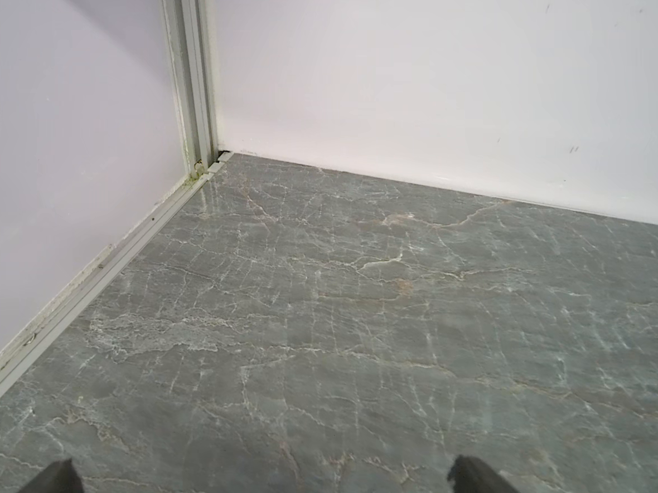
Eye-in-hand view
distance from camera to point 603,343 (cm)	28.5
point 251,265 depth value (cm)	30.7
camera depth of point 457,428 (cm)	22.3
